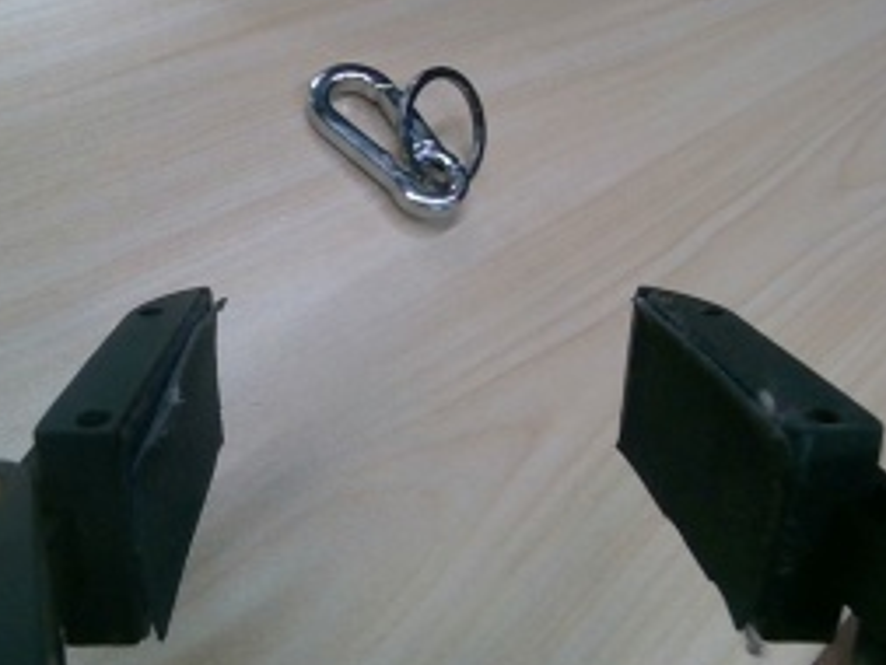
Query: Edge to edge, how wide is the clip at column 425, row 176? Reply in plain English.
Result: The estimated width of the clip at column 425, row 176 is 44 mm.
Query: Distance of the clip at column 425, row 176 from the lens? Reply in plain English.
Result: The z-distance from the camera to the clip at column 425, row 176 is 183 mm.
